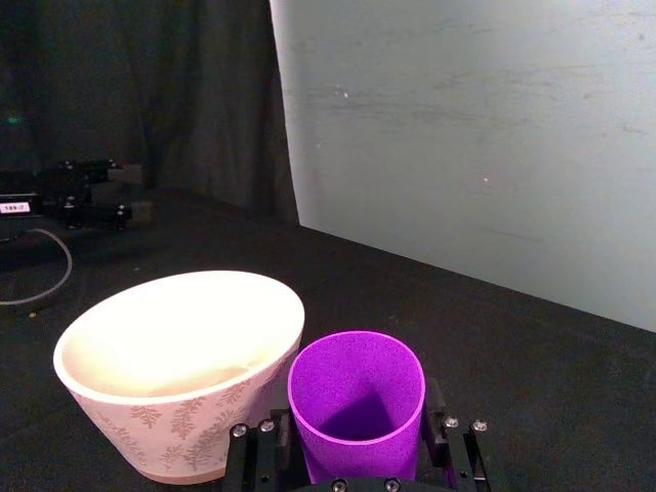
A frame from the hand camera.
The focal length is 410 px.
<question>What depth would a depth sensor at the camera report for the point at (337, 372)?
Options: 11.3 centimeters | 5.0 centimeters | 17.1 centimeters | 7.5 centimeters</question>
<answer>17.1 centimeters</answer>
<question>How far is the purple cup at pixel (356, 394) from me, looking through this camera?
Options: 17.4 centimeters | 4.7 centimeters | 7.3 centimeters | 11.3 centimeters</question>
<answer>17.4 centimeters</answer>
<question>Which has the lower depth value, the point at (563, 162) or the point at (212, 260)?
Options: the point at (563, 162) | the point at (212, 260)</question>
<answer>the point at (212, 260)</answer>
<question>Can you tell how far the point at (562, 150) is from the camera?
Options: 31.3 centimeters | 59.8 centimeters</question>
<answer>59.8 centimeters</answer>
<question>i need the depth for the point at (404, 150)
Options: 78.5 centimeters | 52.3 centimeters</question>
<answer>78.5 centimeters</answer>
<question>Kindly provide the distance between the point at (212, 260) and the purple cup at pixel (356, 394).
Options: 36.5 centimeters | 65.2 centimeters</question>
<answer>36.5 centimeters</answer>
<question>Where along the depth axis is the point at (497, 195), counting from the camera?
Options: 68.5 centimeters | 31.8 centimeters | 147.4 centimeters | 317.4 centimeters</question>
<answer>68.5 centimeters</answer>
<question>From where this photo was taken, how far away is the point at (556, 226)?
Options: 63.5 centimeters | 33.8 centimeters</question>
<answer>63.5 centimeters</answer>
